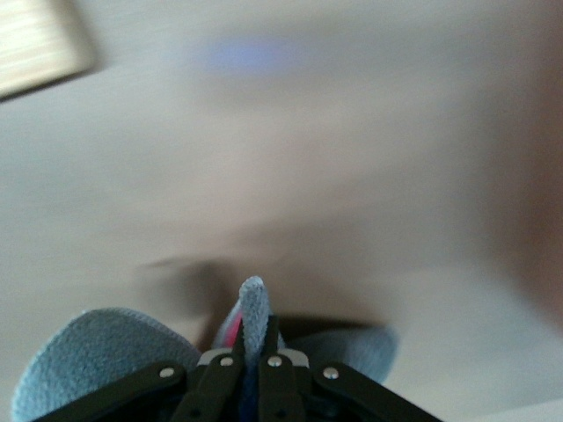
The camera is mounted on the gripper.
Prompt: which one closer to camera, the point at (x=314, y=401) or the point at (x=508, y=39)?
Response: point at (x=314, y=401)

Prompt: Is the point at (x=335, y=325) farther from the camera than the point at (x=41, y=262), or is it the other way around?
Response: point at (x=335, y=325)

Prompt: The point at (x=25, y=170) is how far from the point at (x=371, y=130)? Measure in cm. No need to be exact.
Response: 17

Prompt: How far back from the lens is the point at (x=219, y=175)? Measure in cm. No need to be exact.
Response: 17

